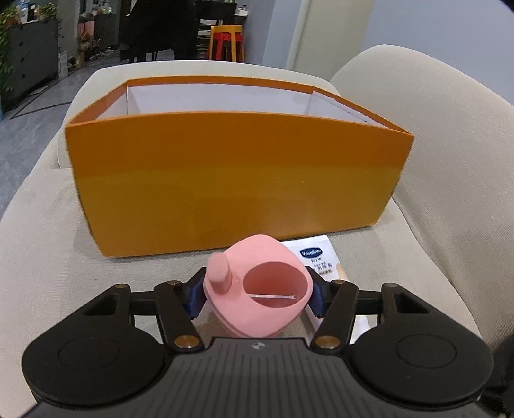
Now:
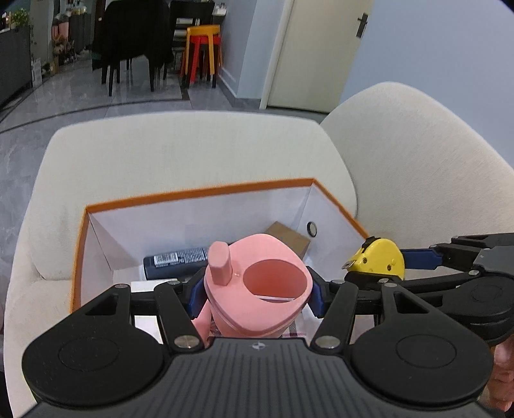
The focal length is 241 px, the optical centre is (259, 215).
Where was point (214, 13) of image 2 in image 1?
[237, 14]
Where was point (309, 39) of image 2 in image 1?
[326, 37]
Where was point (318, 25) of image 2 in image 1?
[334, 24]
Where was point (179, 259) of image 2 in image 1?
hidden
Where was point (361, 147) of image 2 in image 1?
[363, 92]
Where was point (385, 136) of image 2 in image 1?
[383, 81]
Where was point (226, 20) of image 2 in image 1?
[248, 21]
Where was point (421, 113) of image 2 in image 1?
[414, 60]
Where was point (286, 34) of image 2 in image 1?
[303, 32]
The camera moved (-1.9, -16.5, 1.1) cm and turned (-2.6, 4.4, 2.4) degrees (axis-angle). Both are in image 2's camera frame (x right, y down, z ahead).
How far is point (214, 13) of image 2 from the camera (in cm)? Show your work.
In image 1: (237, 14)
Lens distortion: too large to triangulate
Depth by eye: about 161.3 cm
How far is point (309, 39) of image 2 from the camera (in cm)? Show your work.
In image 1: (326, 37)
Lens distortion: too large to triangulate
Depth by eye: about 134.0 cm
